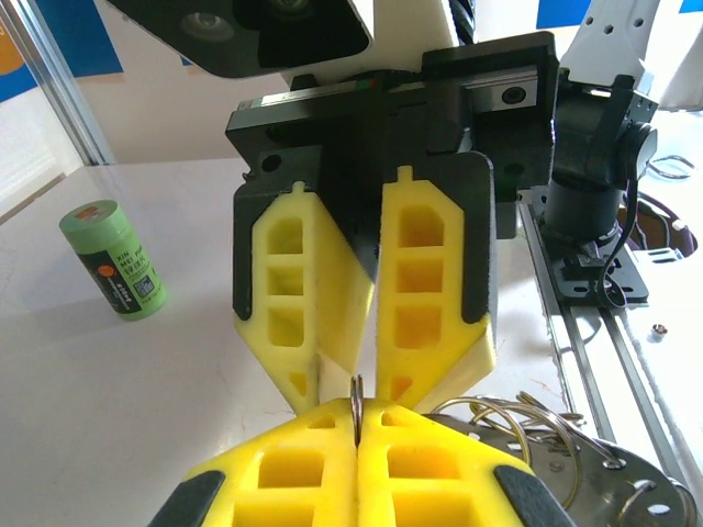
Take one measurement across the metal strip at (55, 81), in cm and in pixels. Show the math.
True span ~ 5.2 cm
Opposite edges: (43, 89), (71, 73)
Span in the image = sqrt((71 - 43)**2 + (89 - 73)**2) = 32 px
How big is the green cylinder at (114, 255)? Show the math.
True span ~ 11.4 cm
Opposite edges: (82, 206), (152, 313)
Span in the image = sqrt((152 - 82)**2 + (313 - 206)**2) = 128 px
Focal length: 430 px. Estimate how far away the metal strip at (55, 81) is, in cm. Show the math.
Depth = focal length * true span / span in the image = 430 * 5.2 / 32 = 69.9 cm
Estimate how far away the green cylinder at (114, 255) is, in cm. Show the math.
Depth = focal length * true span / span in the image = 430 * 11.4 / 128 = 38.3 cm
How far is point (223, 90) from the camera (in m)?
0.711
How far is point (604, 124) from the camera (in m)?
0.314
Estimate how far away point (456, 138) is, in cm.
10.3
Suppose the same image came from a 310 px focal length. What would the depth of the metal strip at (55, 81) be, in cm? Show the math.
Depth = focal length * true span / span in the image = 310 * 5.2 / 32 = 50.4 cm
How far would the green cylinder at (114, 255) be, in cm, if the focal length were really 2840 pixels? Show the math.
Depth = focal length * true span / span in the image = 2840 * 11.4 / 128 = 252.9 cm
